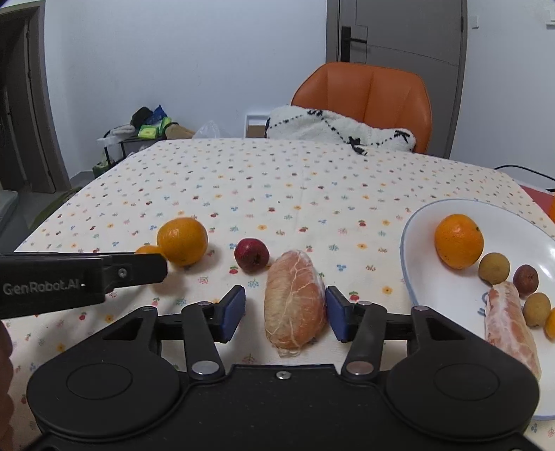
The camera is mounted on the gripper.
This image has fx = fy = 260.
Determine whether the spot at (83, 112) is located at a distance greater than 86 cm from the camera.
Yes.

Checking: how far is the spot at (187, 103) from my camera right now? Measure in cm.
Roughly 162.3 cm.

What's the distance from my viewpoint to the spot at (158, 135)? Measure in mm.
Roughly 1584 mm.

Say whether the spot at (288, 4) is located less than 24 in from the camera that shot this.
No.

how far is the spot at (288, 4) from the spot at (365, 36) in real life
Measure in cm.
Roughly 49.8 cm.

